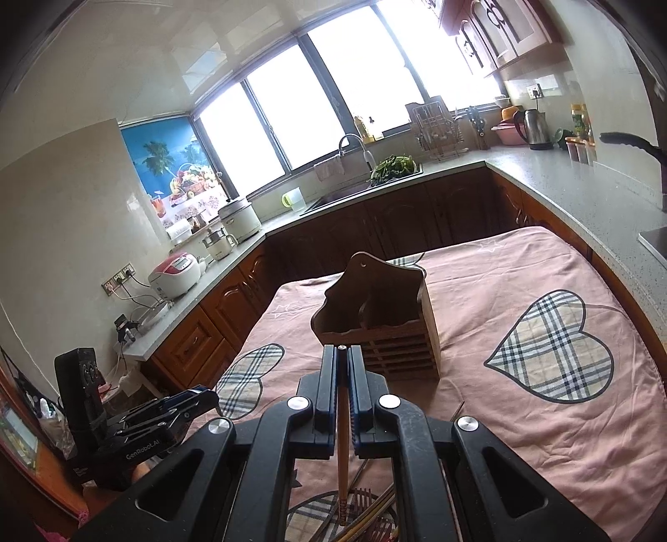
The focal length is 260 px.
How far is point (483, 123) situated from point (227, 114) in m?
2.215

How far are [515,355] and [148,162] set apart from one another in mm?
2427

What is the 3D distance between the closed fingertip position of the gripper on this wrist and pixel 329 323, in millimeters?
226

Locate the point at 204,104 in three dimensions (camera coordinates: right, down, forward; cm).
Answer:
(-134.7, -181.5, 181.7)

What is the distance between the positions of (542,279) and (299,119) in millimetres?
2170

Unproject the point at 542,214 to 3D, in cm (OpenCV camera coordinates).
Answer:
(60.5, -21.4, 56.5)

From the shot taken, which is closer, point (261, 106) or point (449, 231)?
point (449, 231)

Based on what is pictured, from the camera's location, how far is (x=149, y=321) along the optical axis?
1.061 m

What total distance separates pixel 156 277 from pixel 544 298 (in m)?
1.614

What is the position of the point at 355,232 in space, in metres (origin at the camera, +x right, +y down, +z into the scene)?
(0.097, -0.311, 1.488)

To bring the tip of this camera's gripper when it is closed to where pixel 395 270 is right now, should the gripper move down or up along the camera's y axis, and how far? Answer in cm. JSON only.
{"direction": "up", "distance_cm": 5.6}

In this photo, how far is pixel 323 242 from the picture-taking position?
158.5 centimetres

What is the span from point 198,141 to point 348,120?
1.513 meters

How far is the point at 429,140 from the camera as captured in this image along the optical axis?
4.471 feet

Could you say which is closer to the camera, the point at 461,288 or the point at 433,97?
the point at 461,288

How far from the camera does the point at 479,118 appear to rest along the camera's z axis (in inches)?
46.05

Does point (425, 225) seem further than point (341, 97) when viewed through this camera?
No

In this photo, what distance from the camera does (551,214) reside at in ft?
1.610

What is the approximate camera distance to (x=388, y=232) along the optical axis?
4.696 ft

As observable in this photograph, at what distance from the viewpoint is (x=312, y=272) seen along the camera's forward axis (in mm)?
1738

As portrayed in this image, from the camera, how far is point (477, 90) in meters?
1.290

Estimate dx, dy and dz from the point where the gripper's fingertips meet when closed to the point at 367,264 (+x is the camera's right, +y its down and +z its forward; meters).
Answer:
(0.035, -0.063, 0.202)

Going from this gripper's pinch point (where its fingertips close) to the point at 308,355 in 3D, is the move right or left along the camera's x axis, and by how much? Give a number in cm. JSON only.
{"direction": "left", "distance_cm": 6.1}

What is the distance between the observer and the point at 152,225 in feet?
4.661

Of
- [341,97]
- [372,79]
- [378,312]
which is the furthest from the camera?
[341,97]

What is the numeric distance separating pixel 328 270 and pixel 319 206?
425mm

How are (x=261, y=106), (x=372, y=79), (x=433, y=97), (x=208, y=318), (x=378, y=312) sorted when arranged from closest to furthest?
(x=378, y=312), (x=208, y=318), (x=433, y=97), (x=372, y=79), (x=261, y=106)
